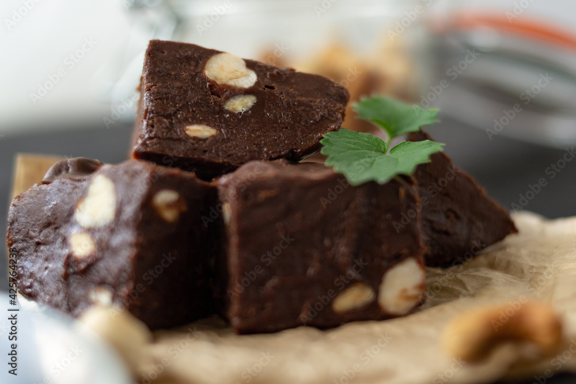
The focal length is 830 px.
Okay, and how long is the chocolate fudge piece located at x=228, y=109 in m?
0.036
The stack of fudge squares length in m?
0.081
